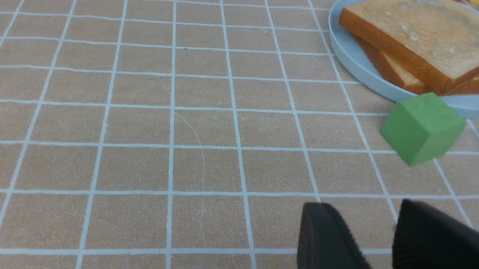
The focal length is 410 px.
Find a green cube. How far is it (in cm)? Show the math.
Position in the image: (423, 128)
Edges: (397, 153), (445, 102)
Span in the image = sqrt((445 - 397)**2 + (153 - 102)**2) = 70 px
Physical span ~ 4.8 cm
Distance = focal length * physical span / span in the image = 410 * 4.8 / 70 = 28.1 cm
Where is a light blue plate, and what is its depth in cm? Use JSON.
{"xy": [345, 53], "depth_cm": 35.1}
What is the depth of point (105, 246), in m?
0.228
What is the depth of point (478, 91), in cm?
35.1
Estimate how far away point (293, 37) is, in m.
0.395
